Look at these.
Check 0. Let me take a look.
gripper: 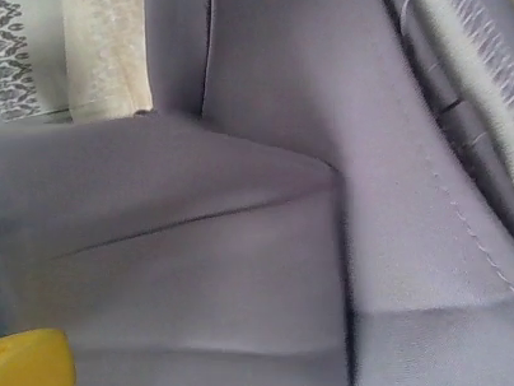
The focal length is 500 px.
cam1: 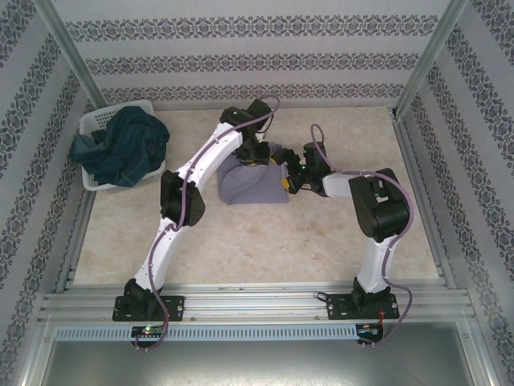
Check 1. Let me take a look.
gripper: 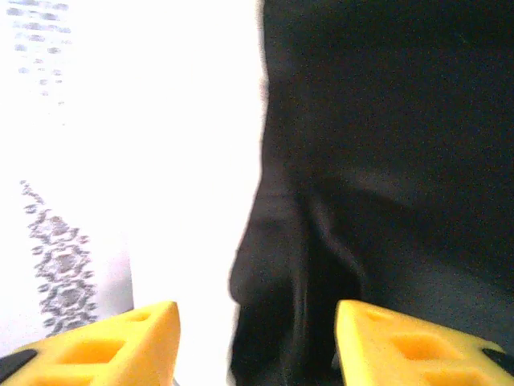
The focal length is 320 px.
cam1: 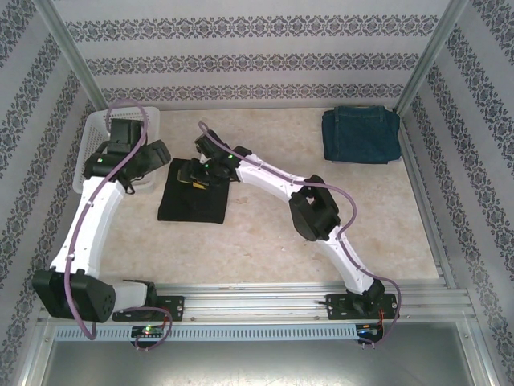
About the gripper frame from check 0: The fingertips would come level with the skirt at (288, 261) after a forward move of 5.1 centimeters.
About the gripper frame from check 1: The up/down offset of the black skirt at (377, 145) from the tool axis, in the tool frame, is 2.8 centimeters up.
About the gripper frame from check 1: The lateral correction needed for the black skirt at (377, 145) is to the right.
